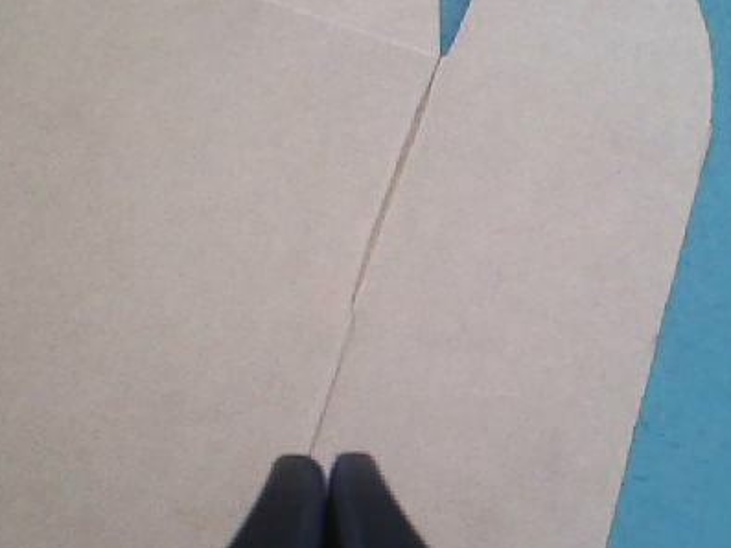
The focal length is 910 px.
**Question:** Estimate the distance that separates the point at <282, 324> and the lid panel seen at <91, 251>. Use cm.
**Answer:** 7.3 cm.

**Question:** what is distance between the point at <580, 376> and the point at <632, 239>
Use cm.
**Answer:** 5.4 cm.

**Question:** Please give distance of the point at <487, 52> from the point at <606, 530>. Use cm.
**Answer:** 17.8 cm.

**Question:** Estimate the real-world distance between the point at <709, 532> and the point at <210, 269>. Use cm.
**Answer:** 18.3 cm.

